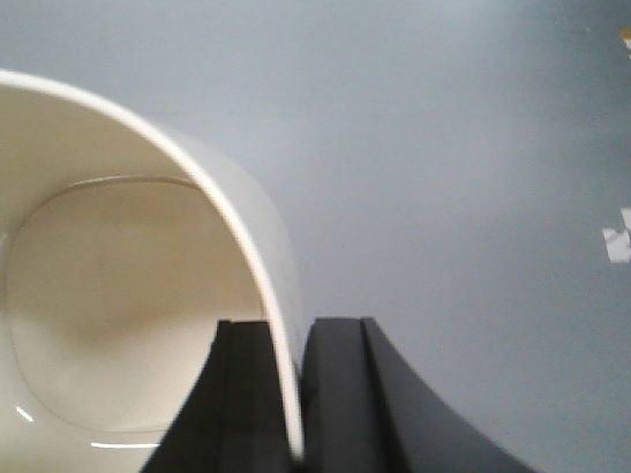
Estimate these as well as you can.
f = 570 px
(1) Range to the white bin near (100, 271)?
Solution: about 174 mm
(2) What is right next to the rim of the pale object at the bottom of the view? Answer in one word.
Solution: gripper
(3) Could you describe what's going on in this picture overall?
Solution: A large off-white, hollow, rounded container fills the left side of the view, with dark gripper fingers at its rim near the bottom. The surface behind it is a plain bluish grey. Small bits of a white patterned patch and something yellow peek in at the right edge.
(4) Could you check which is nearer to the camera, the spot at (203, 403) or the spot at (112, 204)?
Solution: the spot at (203, 403)
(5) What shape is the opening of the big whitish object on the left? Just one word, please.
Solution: round
